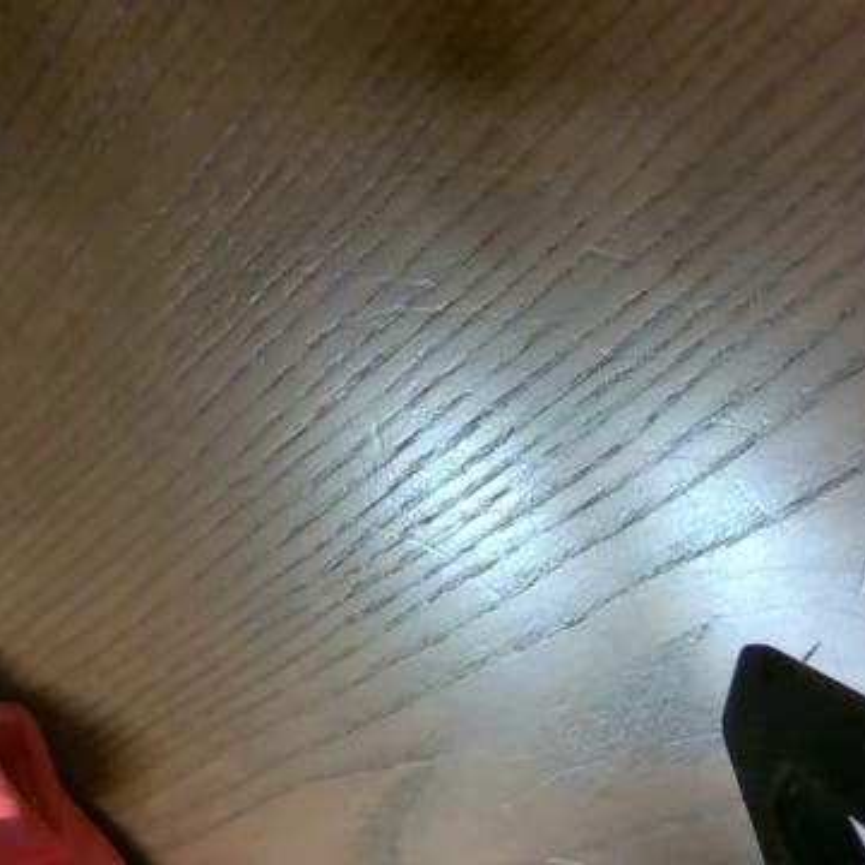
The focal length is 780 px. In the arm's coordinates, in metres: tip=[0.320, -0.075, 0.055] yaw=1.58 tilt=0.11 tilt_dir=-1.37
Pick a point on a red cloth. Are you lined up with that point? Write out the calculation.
Red cloth: pixel (15, 825)
Spot straight below the gripper: (375, 458)
Offset right in the image ~ -0.096 m
Offset up in the image ~ -0.118 m
Image right, in the arm's axes = (cos(yaw), sin(yaw)) = (cos(1.58), sin(1.58)) = (-0.009, 1.000)
Image up, in the arm's axes = (-sin(yaw), cos(yaw)) = (-1.000, -0.009)
Move = offset right * image right + offset up * image up = -0.096 * (-0.009, 1.000) + (-0.118) * (-1.000, -0.009) = (0.119, -0.095) m
Target = tip + move = (0.320, -0.075) + (0.119, -0.095) = (0.439, -0.170) m
Distance to move = sqrt(0.119**2 + (-0.095)**2) = 0.152 m
Lined up (within 0.02 m)? 0.152 >= 0.02, so no
